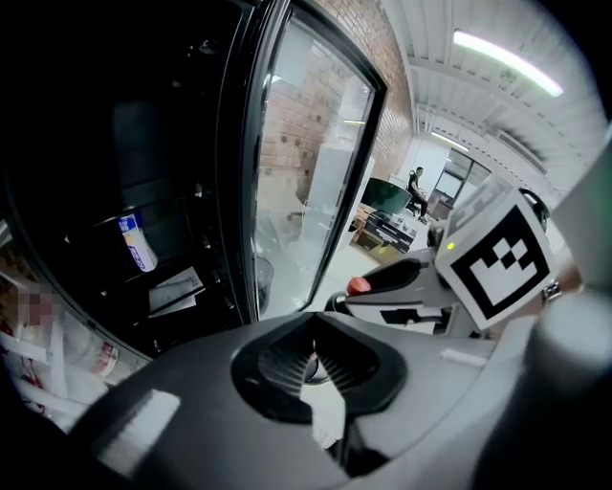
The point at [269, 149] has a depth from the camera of 8.3 in.
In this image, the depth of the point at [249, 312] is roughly 15.5 in.
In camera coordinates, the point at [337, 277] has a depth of 42.2 in.
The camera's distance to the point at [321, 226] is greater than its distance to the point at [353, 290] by 12.5 in.
